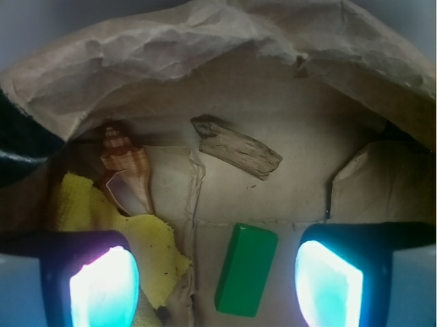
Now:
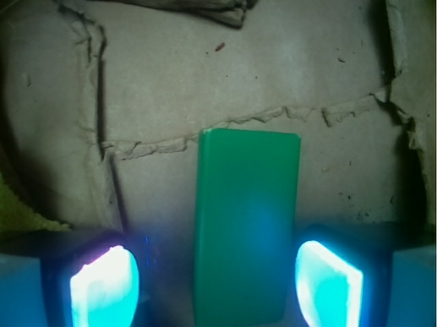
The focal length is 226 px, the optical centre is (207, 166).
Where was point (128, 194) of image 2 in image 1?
[198, 243]
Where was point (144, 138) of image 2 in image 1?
[211, 220]
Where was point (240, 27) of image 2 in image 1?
[264, 179]
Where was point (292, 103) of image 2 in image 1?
[280, 218]
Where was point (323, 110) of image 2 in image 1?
[293, 223]
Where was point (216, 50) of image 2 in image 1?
[251, 187]
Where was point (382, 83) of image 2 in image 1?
[325, 215]
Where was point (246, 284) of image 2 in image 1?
[243, 295]
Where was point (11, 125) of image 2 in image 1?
[151, 199]
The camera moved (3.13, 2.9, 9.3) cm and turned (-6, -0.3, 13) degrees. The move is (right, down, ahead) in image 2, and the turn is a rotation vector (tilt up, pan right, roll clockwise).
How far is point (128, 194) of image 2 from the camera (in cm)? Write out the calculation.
Match in image 1: (198, 243)
Lens distortion: small
Corrected for the turn = (198, 243) rotated by (6, 0.3, -13) degrees = (214, 218)
Parallax in x = 214 - 128 = 86 px
Pixels from centre = 214 - 207 = 7 px
Depth = (focal length * move right - pixels from centre * move ahead) / parallax = (226 * 3.13 - 7 * 9.3) / 86 = (707.38 - 65.1) / 86 = 642.28 / 86 = 7.5 cm
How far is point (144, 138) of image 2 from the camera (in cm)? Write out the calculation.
Match in image 1: (211, 220)
Lens distortion: small
Corrected for the turn = (211, 220) rotated by (6, 0.3, -13) degrees = (221, 193)
Parallax in x = 221 - 144 = 77 px
Pixels from centre = 221 - 207 = 14 px
Depth = (focal length * move right - pixels from centre * move ahead) / parallax = (226 * 3.13 - 14 * 9.3) / 77 = (707.38 - 130.2) / 77 = 577.18 / 77 = 7.5 cm
